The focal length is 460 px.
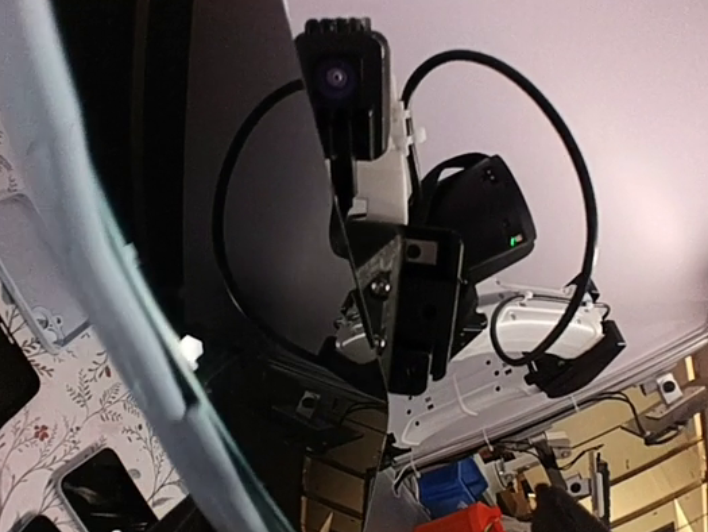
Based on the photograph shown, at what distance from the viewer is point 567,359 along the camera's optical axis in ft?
1.44

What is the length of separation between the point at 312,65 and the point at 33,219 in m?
0.37

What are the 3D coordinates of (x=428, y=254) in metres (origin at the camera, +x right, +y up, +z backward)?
(0.030, 0.005, -0.185)

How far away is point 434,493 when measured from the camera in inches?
34.82

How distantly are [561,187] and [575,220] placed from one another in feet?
0.20

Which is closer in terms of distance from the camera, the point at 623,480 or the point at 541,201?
the point at 541,201

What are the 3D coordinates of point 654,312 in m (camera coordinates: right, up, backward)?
(0.545, -0.082, -0.709)

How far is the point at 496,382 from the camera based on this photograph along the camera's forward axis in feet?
1.61

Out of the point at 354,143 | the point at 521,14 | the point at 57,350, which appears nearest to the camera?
the point at 354,143

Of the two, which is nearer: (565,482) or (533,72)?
(533,72)

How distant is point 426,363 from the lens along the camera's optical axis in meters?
0.18

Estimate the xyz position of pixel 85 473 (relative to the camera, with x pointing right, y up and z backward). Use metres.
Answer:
(-0.218, -0.163, -0.301)

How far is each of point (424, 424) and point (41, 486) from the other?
0.42 metres

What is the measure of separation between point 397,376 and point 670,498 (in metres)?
5.99

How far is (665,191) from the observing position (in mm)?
638

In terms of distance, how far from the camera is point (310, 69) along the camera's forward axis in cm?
15.5

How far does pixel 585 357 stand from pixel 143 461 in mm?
447

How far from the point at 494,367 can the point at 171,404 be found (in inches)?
19.02

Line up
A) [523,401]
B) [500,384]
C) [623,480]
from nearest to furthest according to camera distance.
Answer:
[500,384], [523,401], [623,480]

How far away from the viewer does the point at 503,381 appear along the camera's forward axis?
487mm

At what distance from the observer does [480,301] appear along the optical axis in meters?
0.33

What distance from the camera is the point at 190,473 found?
0.213ft

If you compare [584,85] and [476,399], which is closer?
[476,399]
